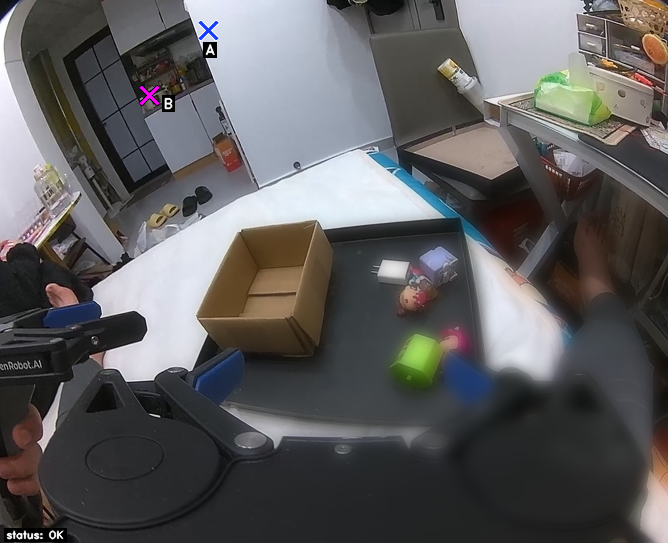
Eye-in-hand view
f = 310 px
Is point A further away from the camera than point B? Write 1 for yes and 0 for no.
0
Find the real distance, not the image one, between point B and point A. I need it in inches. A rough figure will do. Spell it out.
fifty-eight inches
